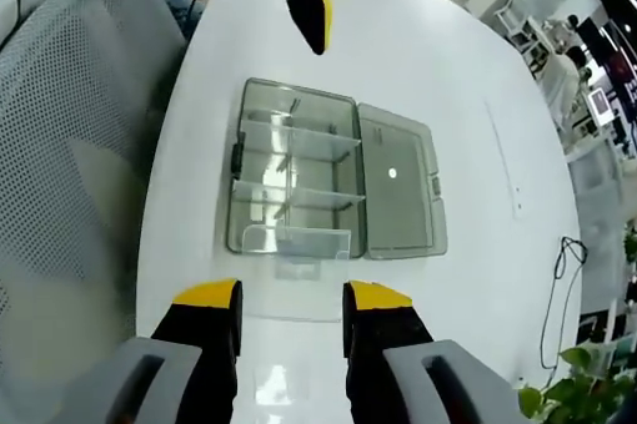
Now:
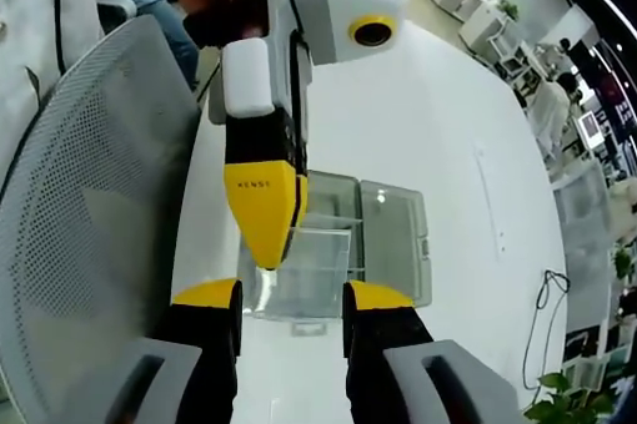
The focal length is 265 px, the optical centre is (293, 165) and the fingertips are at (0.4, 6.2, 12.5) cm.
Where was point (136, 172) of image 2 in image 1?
[114, 110]
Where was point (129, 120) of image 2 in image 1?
[109, 50]
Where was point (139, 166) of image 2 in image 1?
[117, 104]
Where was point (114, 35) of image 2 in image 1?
out of view
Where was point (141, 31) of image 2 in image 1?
out of view
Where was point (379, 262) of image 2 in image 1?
[382, 194]
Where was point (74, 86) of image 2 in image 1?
[55, 3]
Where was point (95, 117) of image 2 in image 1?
[73, 39]
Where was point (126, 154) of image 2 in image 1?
[104, 85]
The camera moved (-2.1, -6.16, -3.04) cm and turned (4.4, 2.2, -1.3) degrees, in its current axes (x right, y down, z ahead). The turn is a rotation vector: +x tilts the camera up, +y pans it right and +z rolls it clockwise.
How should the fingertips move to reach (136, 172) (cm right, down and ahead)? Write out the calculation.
Match in image 1: (114, 110)
Lens distortion: too large to triangulate
Depth by eye ≈ 23.2 cm
Right of the camera ≈ -15.7 cm
Down from the camera ≈ 0.7 cm
Offset = (right, down, depth) − fingertips = (-15.7, 0.7, 23.2) − (0.4, 6.2, 12.5) = (-16.1, -5.5, 10.7) cm
Between the fingers? no
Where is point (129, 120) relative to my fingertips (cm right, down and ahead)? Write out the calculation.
Match in image 1: (109, 50)
Lens distortion: too large to triangulate
Depth by eye ≈ 21.5 cm
Right of the camera ≈ -15.7 cm
Down from the camera ≈ -4.3 cm
Offset = (right, down, depth) − fingertips = (-15.7, -4.3, 21.5) − (0.4, 6.2, 12.5) = (-16.1, -10.5, 9.0) cm
Between the fingers? no
